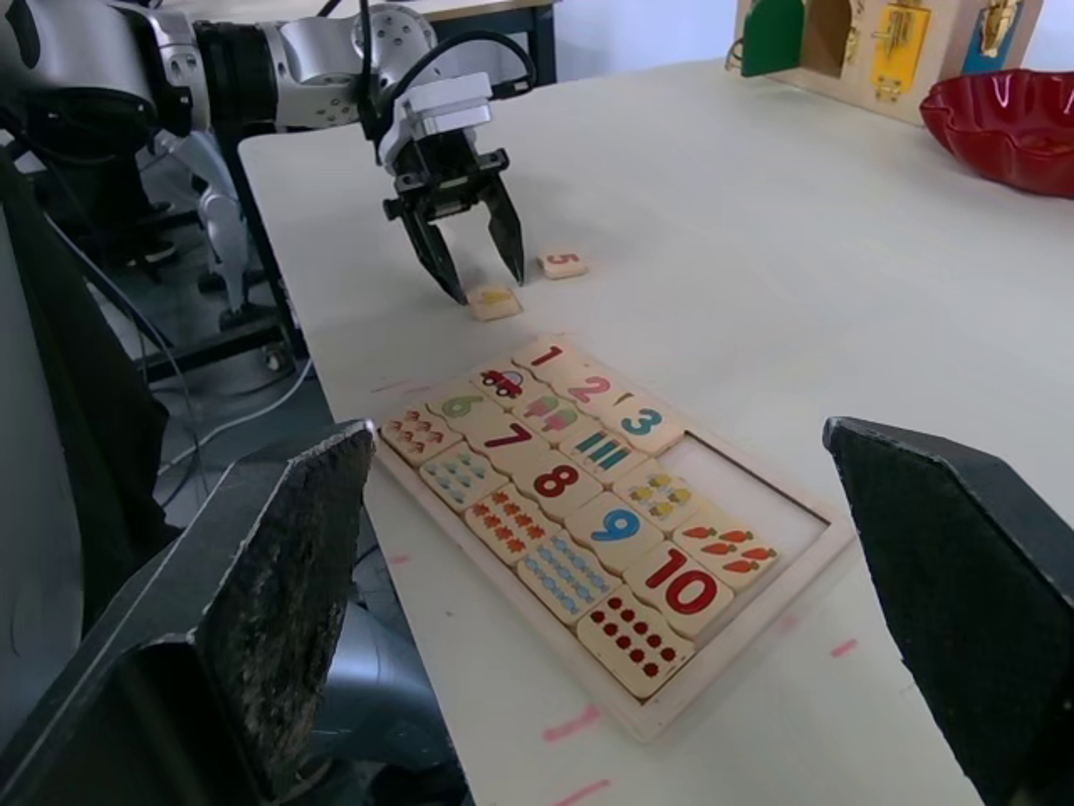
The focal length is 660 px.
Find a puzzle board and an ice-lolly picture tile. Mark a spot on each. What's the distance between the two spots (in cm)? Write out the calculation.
Puzzle board: pixel (646, 546), depth ≈ 26.3 cm
Ice-lolly picture tile: pixel (628, 637), depth ≈ 23.4 cm
Gap in the image plane ≈ 2.8 cm
Depth gap = 26.3 - 23.4 = 2.9 cm
Total distance = √(gap in the image plane² + depth gap²) = √(2.8² + 2.9²) = 4.0 cm
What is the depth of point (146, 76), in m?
0.370
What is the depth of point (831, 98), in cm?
70.0
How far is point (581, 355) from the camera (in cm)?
36.5
